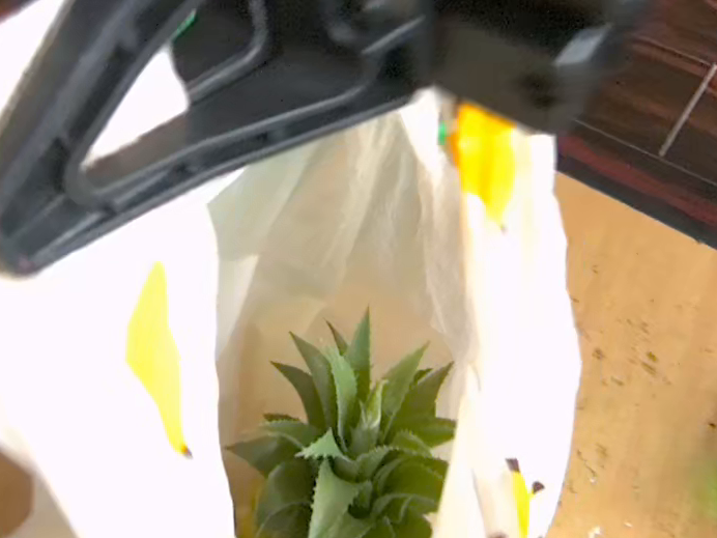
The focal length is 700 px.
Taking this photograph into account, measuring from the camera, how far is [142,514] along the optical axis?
11.3 cm

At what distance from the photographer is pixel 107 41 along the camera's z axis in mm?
79

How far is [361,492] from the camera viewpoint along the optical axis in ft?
0.952

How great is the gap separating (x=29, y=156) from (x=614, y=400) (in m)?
0.601

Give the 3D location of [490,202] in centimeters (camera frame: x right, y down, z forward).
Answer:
(3.5, -1.8, 19.9)

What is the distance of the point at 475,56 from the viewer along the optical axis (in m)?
0.116

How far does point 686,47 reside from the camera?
2.322ft

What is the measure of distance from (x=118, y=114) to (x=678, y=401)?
62.3 centimetres

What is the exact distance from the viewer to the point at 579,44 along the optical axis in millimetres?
109

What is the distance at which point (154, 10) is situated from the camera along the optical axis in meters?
0.083

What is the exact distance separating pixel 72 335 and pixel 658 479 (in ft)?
1.853

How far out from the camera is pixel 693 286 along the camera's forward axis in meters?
0.725

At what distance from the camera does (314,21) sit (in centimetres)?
10.8

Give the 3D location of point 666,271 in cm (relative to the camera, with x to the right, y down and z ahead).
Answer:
(29.0, -0.3, 72.8)

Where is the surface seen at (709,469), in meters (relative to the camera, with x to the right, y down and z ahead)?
(0.261, 0.139, 0.597)
